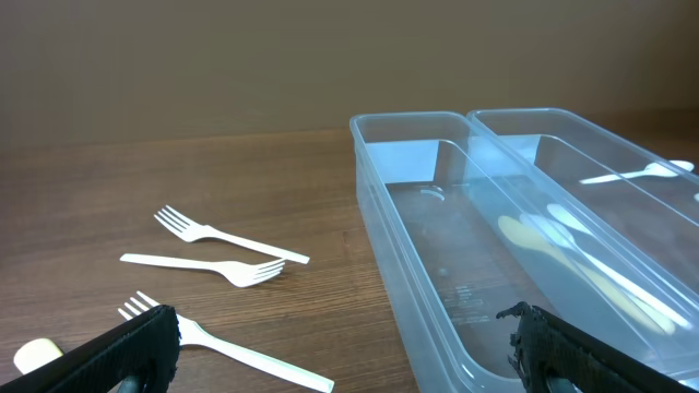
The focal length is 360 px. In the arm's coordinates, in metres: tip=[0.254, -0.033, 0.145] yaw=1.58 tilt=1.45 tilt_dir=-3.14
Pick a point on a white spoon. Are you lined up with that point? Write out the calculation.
White spoon: pixel (653, 169)
Where the gripper would land if lowered straight down: below the picture
Offset right in the picture ≈ 0.280 m
Offset up in the picture ≈ 0.221 m
Picture right, in the arm's axes = (cos(yaw), sin(yaw)) = (cos(1.58), sin(1.58)) = (-0.009, 1.000)
Picture up, in the arm's axes = (-sin(yaw), cos(yaw)) = (-1.000, -0.009)
Move = offset right × picture right + offset up × picture up = 0.280 × (-0.009, 1.000) + 0.221 × (-1.000, -0.009) = (-0.224, 0.278) m
Target = tip + move = (0.254, -0.033) + (-0.224, 0.278) = (0.030, 0.245) m
Distance to move = √((-0.224)² + 0.278²) = 0.357 m
Lined up (within 0.02 m)? 0.357 ≥ 0.02, so no
